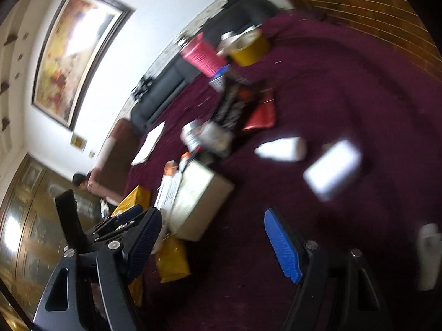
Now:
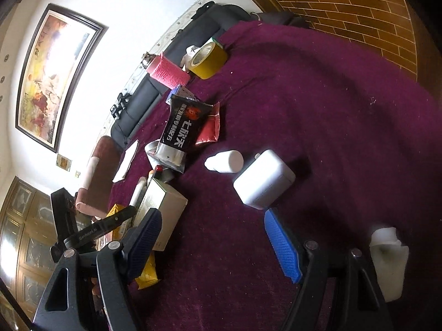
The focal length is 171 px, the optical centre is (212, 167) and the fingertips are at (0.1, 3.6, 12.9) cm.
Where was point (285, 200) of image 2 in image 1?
[350, 192]
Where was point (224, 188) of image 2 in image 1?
[282, 177]
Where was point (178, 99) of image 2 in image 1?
[230, 79]
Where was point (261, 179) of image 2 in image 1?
[336, 169]
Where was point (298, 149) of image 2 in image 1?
[360, 144]
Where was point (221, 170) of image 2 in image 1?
[279, 157]
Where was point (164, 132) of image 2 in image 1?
[212, 111]
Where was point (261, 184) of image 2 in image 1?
[336, 175]
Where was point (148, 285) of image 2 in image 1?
[173, 278]
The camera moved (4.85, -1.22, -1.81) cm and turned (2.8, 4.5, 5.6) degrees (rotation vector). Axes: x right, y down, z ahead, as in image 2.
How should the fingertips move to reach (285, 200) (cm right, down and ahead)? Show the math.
Same point in image 1: (350, 192)
Lens distortion: too large to triangulate
Depth by eye ≈ 13.9 cm
Right of the camera ≈ 6.5 cm
Down from the camera ≈ 2.9 cm
Offset = (right, down, depth) − fingertips = (6.5, 2.9, 13.9) − (0.1, 3.6, 12.9) = (6.4, -0.7, 1.0) cm
Between the fingers? no
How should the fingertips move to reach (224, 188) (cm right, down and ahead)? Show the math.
Same point in image 1: (282, 177)
Lens distortion: small
Without the rotation = (282, 177) rotated by (-2.8, -4.5, -5.6) degrees = (268, 179)
Parallax in x = 268 − 224 = 44 px
Pixels from centre = 268 − 212 = 56 px
Depth = (focal length × move right − pixels from centre × move ahead) / parallax = (171 × 4.85 − 56 × (-1.81)) / 44 = (829.35 − (-101.36)) / 44 = 930.71 / 44 = 21.2 cm
Right of the camera = (x − centre x) × depth / focal length = (224 − 212) × 21.2 / 171 = 1.5 cm
Down from the camera = (y − centre y) × depth / focal length = (188 − 167) × 21.2 / 171 = 2.6 cm
Offset = (right, down, depth) − fingertips = (1.5, 2.6, 21.2) − (0.1, 3.6, 12.9) = (1.4, -1.0, 8.3) cm
Between the fingers? no
